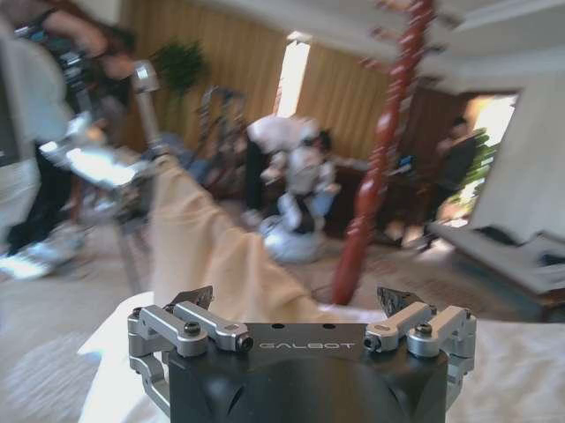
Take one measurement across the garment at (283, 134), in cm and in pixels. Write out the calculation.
Actual size ≈ 30.3 cm
Edges: (281, 117), (285, 149)
Size in pixels = sqrt((285 - 281)^2 + (149 - 117)^2) = 32 px
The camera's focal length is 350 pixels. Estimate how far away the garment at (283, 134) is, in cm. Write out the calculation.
Depth = focal length * actual size / size in pixels = 350 * 30.3 / 32 = 331.4 cm
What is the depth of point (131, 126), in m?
4.425
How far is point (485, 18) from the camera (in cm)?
338.3
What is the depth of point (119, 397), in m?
0.629
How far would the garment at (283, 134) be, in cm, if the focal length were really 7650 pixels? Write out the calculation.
Depth = focal length * actual size / size in pixels = 7650 * 30.3 / 32 = 7243.6 cm
